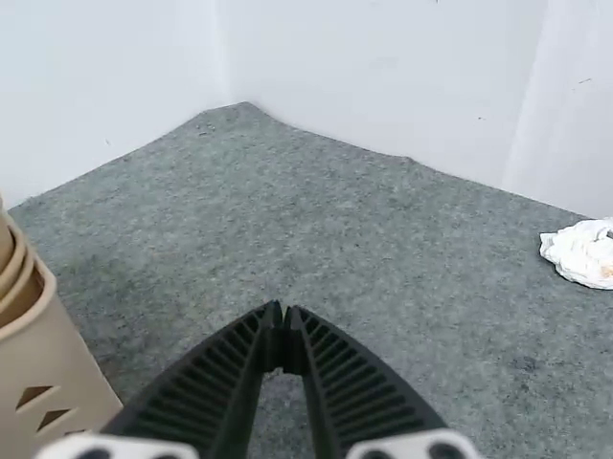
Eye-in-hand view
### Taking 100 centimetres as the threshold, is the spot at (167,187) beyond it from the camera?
no

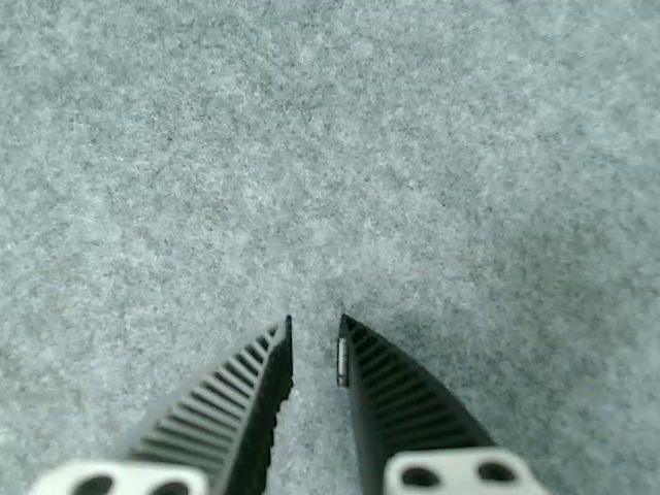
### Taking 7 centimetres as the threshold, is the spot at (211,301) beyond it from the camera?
yes

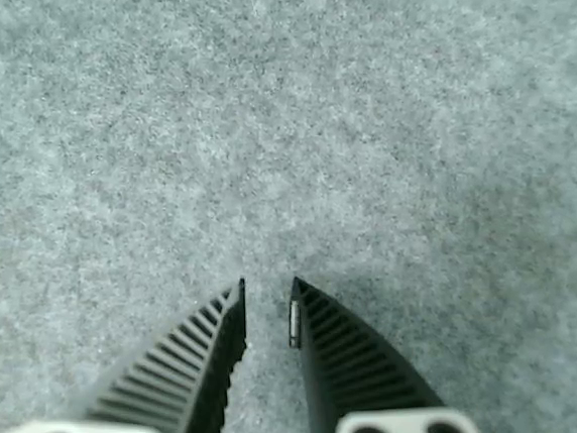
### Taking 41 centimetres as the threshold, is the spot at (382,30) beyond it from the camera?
no

